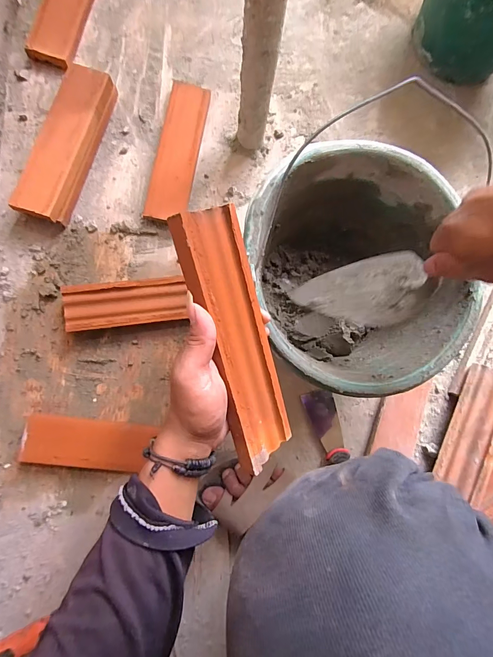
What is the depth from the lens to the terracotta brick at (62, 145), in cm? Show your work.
Edges: (95, 70), (37, 216)
True size across the line of sight ~ 22.5 cm
Size in pixels = sqrt((95 - 37)**2 + (216 - 70)**2) = 157 px
Focal length ~ 340 px
Depth = focal length * true size / size in pixels = 340 * 22.5 / 157 = 48.7 cm
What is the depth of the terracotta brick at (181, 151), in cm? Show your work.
Edges: (192, 83), (162, 221)
True size across the line of sight ~ 21.4 cm
Size in pixels = sqrt((192 - 162)**2 + (221 - 83)**2) = 141 px
Depth = focal length * true size / size in pixels = 340 * 21.4 / 141 = 51.6 cm
